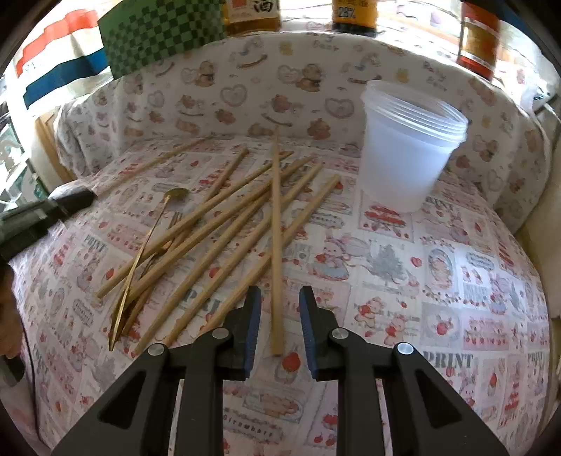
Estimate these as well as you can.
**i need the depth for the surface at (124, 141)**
around 0.319 metres

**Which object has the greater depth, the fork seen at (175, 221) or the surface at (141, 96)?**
the surface at (141, 96)

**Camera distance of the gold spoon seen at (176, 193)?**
around 0.210 metres

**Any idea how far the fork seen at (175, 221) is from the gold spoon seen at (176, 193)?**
around 0.040 metres

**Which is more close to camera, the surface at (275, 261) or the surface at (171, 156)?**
the surface at (275, 261)

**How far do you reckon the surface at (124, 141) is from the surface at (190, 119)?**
around 0.182 metres

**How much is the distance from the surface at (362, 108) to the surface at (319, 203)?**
around 0.138 metres

